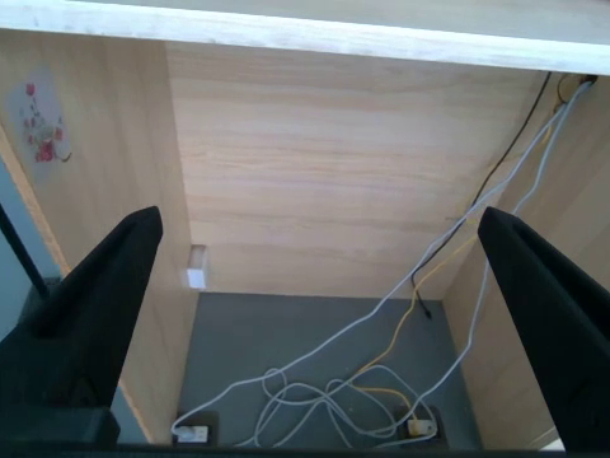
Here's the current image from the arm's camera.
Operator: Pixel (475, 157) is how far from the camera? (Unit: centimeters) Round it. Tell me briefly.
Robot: Pixel (475, 157) sits 95 centimeters from the camera.
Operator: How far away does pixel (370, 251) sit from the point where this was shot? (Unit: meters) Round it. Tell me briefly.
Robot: From the lens, pixel (370, 251) is about 1.16 meters away.
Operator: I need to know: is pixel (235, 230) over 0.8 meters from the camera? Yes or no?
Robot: yes
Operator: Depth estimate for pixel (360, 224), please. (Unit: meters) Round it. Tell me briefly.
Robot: Along the camera's viewing axis, pixel (360, 224) is 1.09 meters out.
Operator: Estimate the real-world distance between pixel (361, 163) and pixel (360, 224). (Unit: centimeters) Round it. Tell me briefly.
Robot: The real-world distance between pixel (361, 163) and pixel (360, 224) is approximately 19 centimeters.
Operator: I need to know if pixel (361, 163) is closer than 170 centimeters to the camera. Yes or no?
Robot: yes
